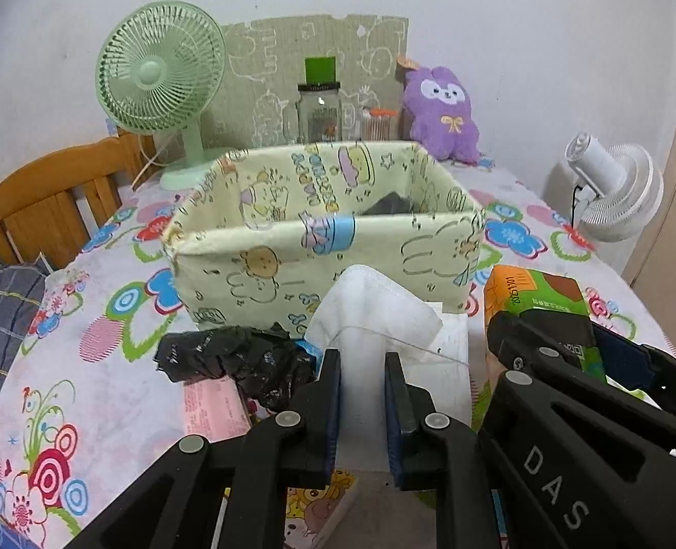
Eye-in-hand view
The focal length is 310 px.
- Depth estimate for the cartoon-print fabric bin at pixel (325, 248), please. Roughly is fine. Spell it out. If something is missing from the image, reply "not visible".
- Seventeen centimetres.
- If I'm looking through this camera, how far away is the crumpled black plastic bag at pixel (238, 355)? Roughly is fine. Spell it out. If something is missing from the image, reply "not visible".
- Seventeen centimetres.
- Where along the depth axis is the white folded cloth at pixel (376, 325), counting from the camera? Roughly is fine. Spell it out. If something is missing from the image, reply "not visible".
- Twelve centimetres.
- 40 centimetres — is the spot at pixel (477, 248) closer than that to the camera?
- Yes.
